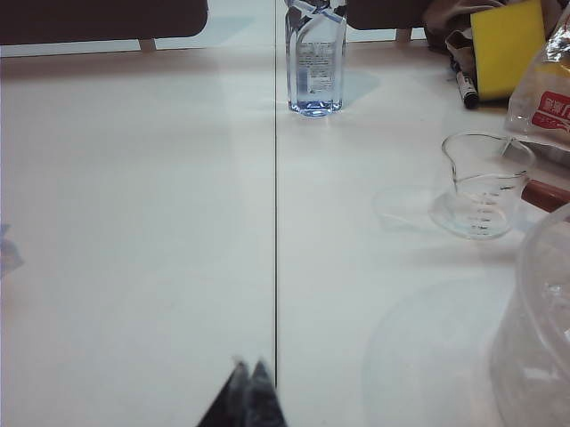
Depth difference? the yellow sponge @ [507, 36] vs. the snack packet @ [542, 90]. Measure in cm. approx. 9.7 cm
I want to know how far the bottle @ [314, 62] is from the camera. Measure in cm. approx. 41.7 cm
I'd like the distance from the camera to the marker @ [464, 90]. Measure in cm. approx. 45.8 cm
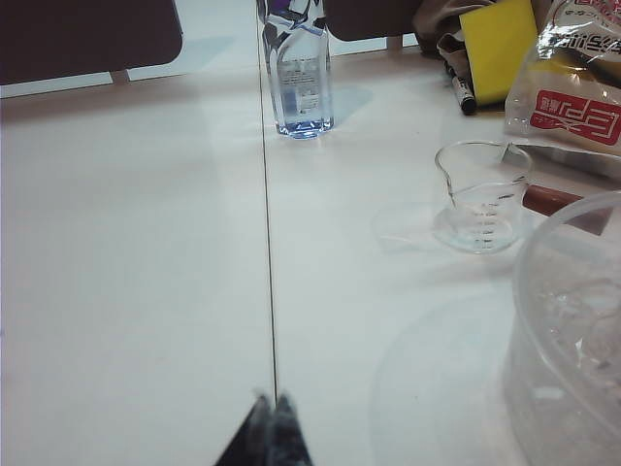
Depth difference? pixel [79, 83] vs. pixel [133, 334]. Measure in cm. approx. 38.8 cm
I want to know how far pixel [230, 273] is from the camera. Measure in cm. approx. 30.1 cm
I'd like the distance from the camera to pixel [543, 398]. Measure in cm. approx. 18.7 cm
